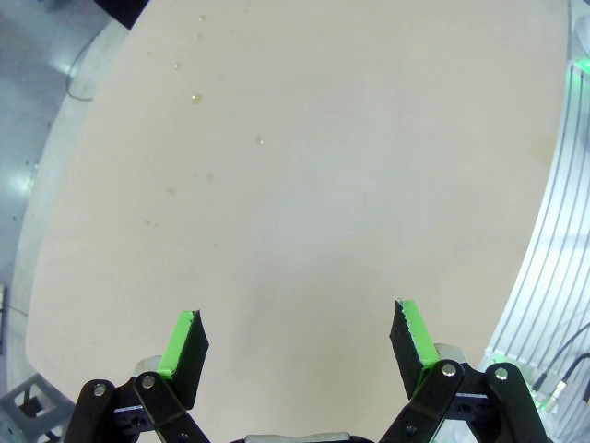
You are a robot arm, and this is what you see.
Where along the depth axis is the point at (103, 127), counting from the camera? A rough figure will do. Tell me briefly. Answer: Approximately 15 inches.
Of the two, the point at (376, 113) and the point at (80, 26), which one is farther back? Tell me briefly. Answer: The point at (80, 26) is deeper.
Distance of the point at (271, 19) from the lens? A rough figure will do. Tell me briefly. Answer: I'd say 15 inches.
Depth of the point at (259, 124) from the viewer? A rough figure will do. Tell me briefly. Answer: Roughly 15 inches from the viewpoint.
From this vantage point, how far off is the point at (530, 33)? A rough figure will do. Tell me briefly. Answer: Its depth is about 13 inches.
